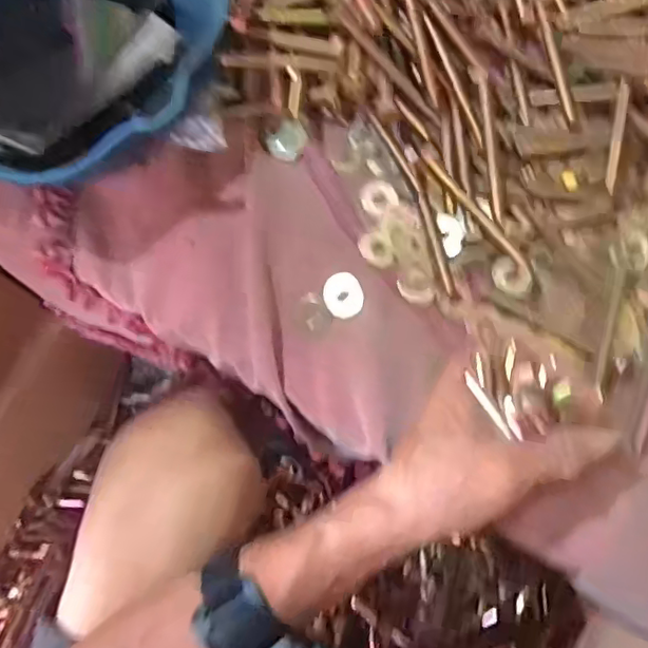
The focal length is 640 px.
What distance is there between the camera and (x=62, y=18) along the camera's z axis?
42.7 centimetres

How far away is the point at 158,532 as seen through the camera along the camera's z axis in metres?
0.382

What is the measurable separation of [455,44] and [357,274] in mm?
170

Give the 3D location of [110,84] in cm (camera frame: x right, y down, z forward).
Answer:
(-13.8, -15.7, 42.2)

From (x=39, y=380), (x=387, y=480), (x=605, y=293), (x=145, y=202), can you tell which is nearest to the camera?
(x=387, y=480)

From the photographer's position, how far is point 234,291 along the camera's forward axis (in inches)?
16.50

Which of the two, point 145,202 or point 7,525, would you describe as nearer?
point 145,202

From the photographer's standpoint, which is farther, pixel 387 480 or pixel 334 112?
pixel 334 112

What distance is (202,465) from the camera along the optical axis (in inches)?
15.46

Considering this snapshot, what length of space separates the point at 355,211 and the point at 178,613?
0.840 ft

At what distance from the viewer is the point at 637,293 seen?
15.23 inches

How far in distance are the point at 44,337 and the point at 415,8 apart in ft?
1.721

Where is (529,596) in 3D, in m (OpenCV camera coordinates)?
(0.219, 0.287, 0.678)

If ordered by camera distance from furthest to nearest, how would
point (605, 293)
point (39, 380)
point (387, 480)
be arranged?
1. point (39, 380)
2. point (605, 293)
3. point (387, 480)

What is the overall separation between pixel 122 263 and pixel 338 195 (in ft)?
0.490

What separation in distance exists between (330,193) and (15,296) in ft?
1.277

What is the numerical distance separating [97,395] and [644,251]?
0.658 metres

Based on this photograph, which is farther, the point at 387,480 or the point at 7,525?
the point at 7,525

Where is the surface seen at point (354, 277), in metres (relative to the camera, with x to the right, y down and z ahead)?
(0.021, -0.032, 0.417)

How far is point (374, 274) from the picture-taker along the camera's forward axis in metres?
0.415

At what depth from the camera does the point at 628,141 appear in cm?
40.2

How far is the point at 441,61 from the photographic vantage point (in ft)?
1.363

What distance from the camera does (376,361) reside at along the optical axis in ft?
1.335
